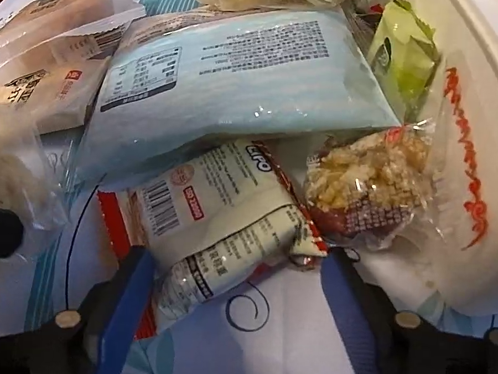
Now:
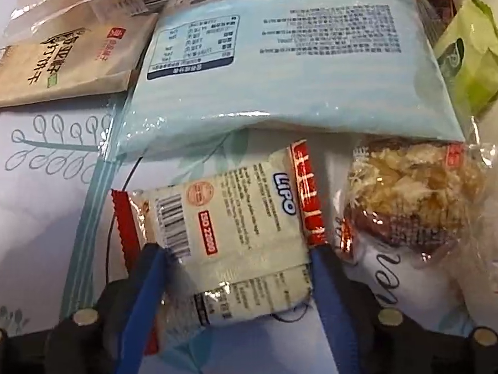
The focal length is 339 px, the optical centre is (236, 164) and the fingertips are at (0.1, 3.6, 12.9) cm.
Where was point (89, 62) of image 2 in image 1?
[50, 101]
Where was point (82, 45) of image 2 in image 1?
[43, 87]
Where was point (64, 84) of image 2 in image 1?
[27, 121]
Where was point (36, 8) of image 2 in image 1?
[0, 50]
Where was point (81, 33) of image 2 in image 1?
[41, 76]
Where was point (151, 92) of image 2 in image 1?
[104, 122]
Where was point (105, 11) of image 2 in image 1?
[63, 54]
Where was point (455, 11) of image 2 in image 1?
[381, 17]
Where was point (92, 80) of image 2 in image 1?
[52, 114]
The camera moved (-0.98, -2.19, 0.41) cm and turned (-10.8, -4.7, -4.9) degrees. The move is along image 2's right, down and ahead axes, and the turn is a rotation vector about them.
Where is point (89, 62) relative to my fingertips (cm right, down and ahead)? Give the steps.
In image 1: (50, 101)
Lens distortion: large, but it mostly cancels out here
Without the rotation = (50, 101) rotated by (10.8, 4.7, 4.9) degrees = (84, 21)
Shift in y = 21 − 62 = -41 px
Pixels from centre = 21 − 164 = -143 px
Depth = (focal length × move down − pixels from centre × move ahead) ÷ shift = (339 × (-2.19) − (-143) × 0.41) ÷ (-41) = (-742.41 − (-58.63)) ÷ (-41) = -683.78 ÷ (-41) = 16.7 cm
Right of the camera ≈ -8.0 cm
Down from the camera ≈ -5.5 cm
From the fingertips = (right, down, depth) − fingertips = (-8.0, -5.5, 16.7) − (0.1, 3.6, 12.9) = (-8.1, -9.1, 3.8) cm
Between the fingers? no
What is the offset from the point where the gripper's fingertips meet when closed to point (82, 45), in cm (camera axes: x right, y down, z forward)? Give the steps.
In image 1: (43, 87)
Lens distortion: large, but it mostly cancels out here
Without the rotation = (43, 87) rotated by (10.8, 4.7, 4.9) degrees = (77, 5)
Shift in y = 5 − 45 = -40 px
Pixels from centre = 5 − 164 = -159 px
Depth = (focal length × move down − pixels from centre × move ahead) ÷ shift = (339 × (-2.19) − (-159) × 0.41) ÷ (-40) = (-742.41 − (-65.19)) ÷ (-40) = -677.22 ÷ (-40) = 16.9 cm
Right of the camera ≈ -8.7 cm
Down from the camera ≈ -6.7 cm
From the fingertips = (right, down, depth) − fingertips = (-8.7, -6.7, 16.9) − (0.1, 3.6, 12.9) = (-8.8, -10.3, 4.0) cm
Between the fingers? no
